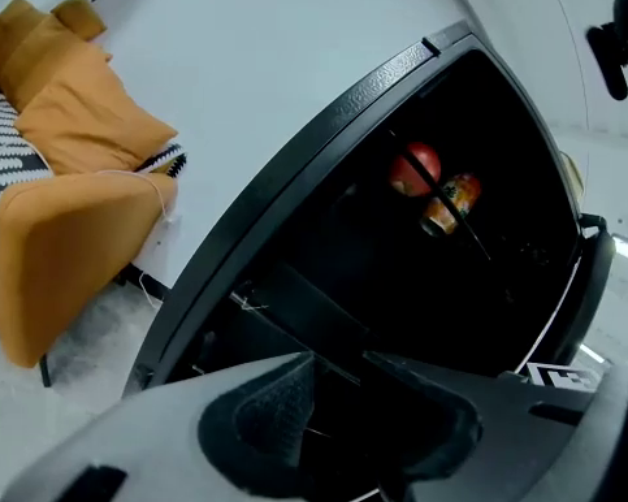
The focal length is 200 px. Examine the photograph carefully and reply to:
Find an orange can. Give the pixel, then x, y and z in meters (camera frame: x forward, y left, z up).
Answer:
[464,193], at (0.236, -0.222, 0.089)

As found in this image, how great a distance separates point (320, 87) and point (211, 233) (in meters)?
0.862

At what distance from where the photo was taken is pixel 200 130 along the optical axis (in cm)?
63.3

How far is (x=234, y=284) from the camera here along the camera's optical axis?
124mm

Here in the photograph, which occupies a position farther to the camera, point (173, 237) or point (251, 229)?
point (173, 237)

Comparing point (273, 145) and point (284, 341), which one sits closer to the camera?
point (284, 341)

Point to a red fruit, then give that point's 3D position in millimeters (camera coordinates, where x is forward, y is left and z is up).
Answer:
(415, 168), at (184, -107, 90)

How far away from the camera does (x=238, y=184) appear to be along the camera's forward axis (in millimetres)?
729

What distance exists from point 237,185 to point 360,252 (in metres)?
0.568

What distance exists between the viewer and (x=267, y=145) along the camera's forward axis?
27.81 inches

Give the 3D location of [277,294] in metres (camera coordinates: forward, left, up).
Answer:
(0.429, 0.082, -0.096)

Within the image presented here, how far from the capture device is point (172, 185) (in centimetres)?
64.1

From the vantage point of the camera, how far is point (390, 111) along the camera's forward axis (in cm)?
11.4

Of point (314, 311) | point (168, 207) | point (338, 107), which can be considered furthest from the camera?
point (168, 207)

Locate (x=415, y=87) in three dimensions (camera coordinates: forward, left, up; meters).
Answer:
(0.112, -0.073, 0.126)

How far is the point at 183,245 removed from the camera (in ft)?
2.462

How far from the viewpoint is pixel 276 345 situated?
44.5 cm

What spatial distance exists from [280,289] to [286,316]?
0.221ft

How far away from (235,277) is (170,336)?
0.242 feet
